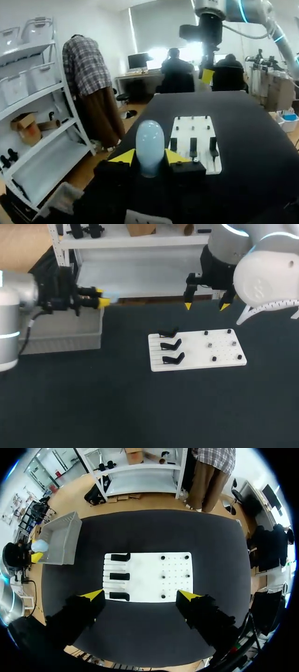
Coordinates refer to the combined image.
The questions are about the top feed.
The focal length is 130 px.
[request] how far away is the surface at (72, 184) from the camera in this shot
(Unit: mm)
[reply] 1000
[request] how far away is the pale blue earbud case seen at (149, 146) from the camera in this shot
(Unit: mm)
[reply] 103
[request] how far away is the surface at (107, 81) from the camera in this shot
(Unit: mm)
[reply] 1252
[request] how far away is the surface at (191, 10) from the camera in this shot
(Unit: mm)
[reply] 1936
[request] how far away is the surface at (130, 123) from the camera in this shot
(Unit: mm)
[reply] 2095
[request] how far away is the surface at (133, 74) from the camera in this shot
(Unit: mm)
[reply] 2436
